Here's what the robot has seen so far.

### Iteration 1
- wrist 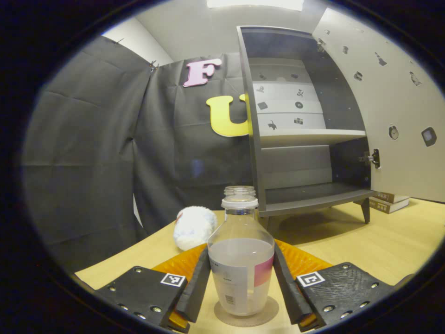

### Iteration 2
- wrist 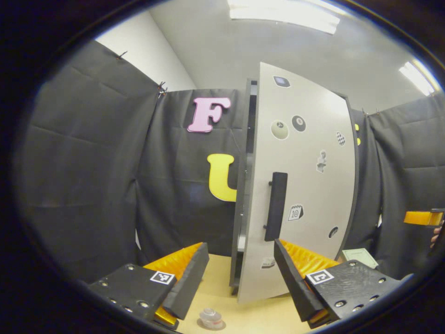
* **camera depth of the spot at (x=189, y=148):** 0.453 m
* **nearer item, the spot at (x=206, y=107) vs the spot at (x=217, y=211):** the spot at (x=217, y=211)
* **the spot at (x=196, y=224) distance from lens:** 0.414 m
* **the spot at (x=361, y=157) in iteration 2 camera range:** 0.347 m
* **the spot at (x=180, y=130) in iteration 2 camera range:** 0.470 m
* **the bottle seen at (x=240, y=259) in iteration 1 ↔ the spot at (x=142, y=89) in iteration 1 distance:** 0.615 m
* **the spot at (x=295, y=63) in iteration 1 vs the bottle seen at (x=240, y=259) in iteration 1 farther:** the spot at (x=295, y=63) in iteration 1
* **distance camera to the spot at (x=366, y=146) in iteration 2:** 0.339 m
